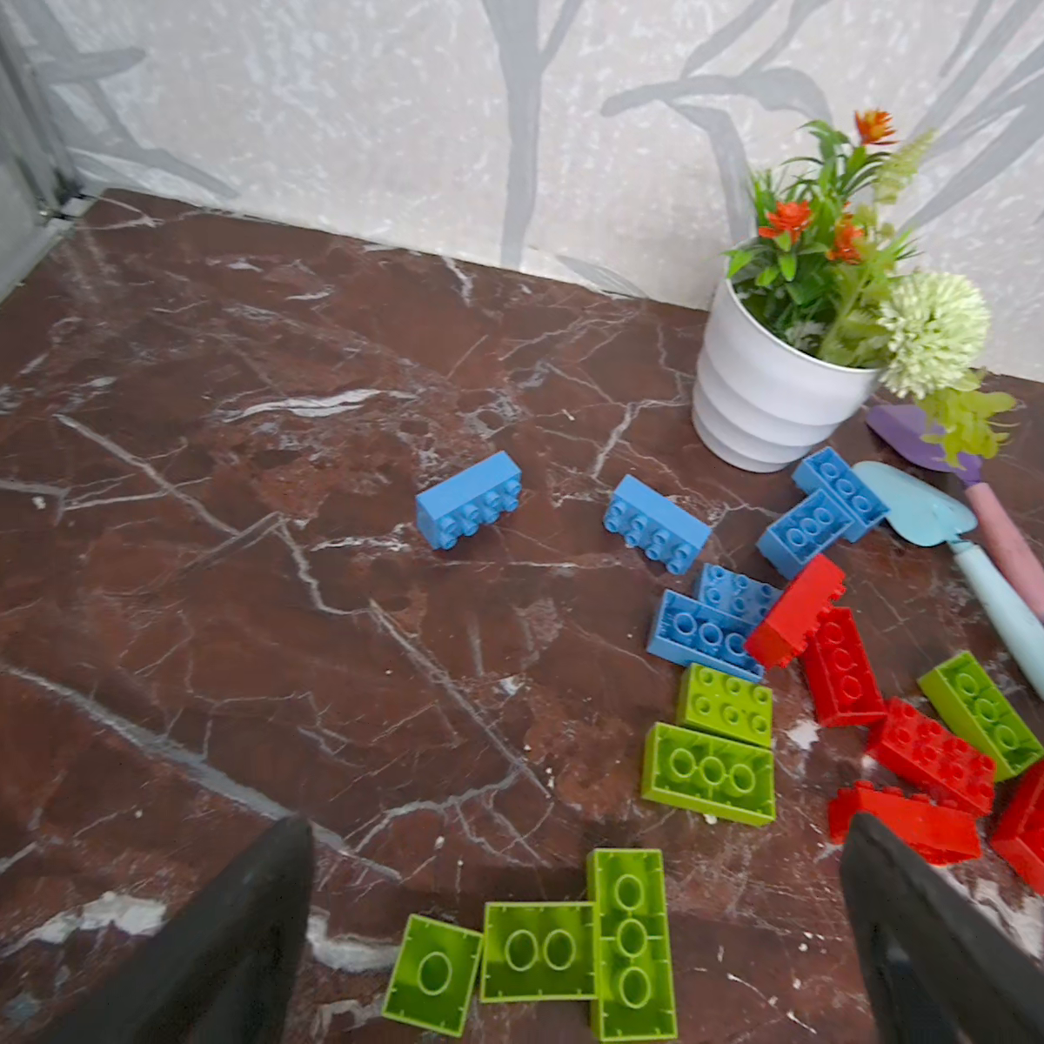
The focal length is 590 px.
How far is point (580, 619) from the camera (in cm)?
35.5
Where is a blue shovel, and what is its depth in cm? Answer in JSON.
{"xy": [928, 516], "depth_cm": 42.4}
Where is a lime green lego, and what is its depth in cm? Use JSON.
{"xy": [957, 686], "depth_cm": 35.8}
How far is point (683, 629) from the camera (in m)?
0.351
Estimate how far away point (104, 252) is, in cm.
44.3
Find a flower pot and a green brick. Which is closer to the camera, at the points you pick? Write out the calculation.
Flower pot: at (772, 400), depth ≈ 37.8 cm
Green brick: at (632, 1009), depth ≈ 24.0 cm
Comparison: 24.0 < 37.8
Closer to the camera: green brick
